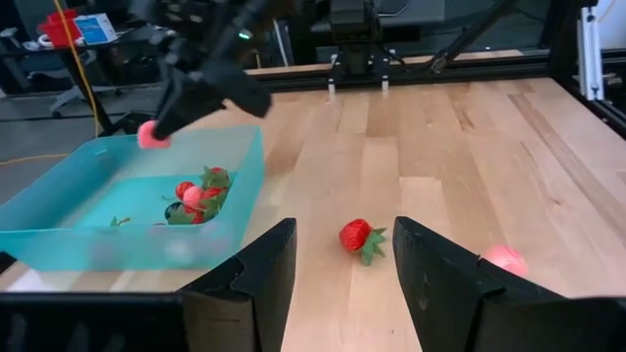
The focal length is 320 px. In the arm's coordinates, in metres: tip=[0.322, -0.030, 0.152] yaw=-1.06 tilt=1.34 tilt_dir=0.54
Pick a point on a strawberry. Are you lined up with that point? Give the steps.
Strawberry: pixel (361, 238)
Going straight down, the gripper lands: below the picture
Gap right in the picture ≈ 0.018 m
Gap up in the picture ≈ 0.135 m
Picture right, in the arm's axes = (cos(yaw), sin(yaw)) = (cos(-1.06), sin(-1.06)) = (0.489, -0.872)
Picture up, in the arm's axes = (-sin(yaw), cos(yaw)) = (0.872, 0.489)
Move = gap right × picture right + gap up × picture up = 0.018 × (0.489, -0.872) + 0.135 × (0.872, 0.489) = (0.127, 0.050) m
New position = tip + move = (0.322, -0.030) + (0.127, 0.050) = (0.449, 0.020) m
Distance to move = √(0.127² + 0.050²) = 0.136 m
Lined up (within 0.02 m)? 0.136 ≥ 0.02, so no
